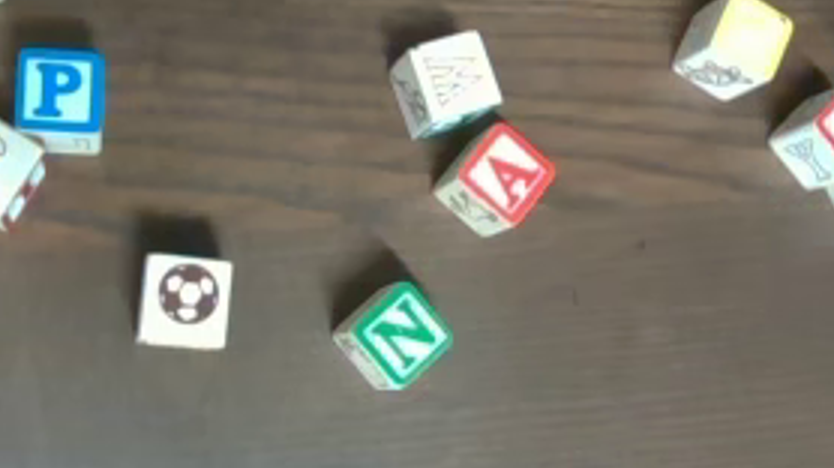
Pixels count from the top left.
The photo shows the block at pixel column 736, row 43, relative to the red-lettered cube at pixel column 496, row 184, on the right.
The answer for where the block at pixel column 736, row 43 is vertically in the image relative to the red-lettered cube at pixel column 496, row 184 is up.
